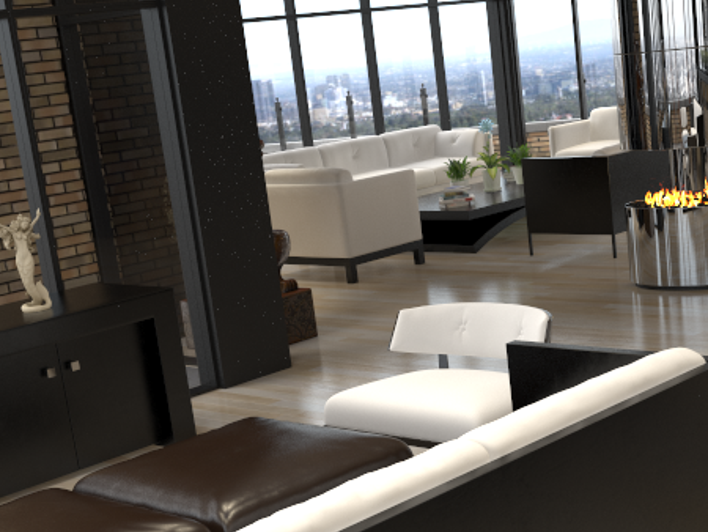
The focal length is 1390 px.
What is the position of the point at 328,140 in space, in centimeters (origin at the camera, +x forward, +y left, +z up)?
(1363, 24, 119)

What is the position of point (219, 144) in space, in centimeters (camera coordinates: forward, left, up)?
(752, 70, 64)

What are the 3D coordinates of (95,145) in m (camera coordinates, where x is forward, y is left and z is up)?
(7.11, 1.28, 0.59)

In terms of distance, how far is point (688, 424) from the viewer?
12.2 ft

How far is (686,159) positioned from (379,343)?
2.28m

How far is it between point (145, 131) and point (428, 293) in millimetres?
2974

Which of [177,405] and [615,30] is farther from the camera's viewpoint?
[615,30]

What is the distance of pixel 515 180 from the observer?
12843 mm

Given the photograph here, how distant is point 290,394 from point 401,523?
435 centimetres

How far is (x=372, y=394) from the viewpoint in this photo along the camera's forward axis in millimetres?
5250

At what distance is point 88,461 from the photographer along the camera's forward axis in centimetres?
627

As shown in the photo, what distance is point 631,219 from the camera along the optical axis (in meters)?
8.87

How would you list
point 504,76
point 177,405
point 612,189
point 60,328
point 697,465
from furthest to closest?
point 504,76 > point 612,189 > point 177,405 > point 60,328 > point 697,465

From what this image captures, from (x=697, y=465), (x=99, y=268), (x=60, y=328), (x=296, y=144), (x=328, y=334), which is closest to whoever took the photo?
(x=697, y=465)

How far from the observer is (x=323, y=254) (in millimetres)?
10606

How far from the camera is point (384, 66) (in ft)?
46.4

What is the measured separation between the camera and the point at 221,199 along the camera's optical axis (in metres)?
7.53

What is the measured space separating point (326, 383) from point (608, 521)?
13.2 ft

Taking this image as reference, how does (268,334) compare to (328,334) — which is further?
(328,334)

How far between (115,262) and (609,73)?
900 cm

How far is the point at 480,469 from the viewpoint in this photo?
3165 millimetres

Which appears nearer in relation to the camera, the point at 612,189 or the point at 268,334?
the point at 268,334

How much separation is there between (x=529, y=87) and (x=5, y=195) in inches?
374
